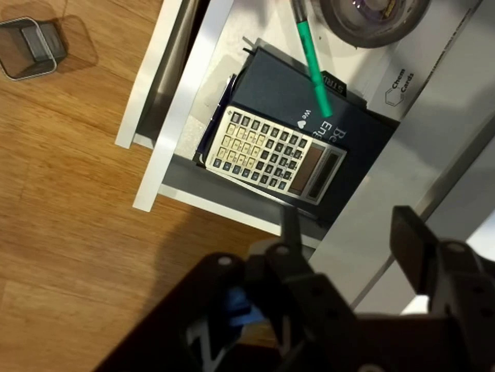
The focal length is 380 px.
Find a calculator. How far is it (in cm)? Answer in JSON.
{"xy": [268, 155], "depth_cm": 39.3}
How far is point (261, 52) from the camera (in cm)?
35.5
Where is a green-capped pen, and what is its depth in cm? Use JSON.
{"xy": [326, 111], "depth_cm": 37.1}
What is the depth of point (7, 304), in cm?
112.3
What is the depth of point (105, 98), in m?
0.858
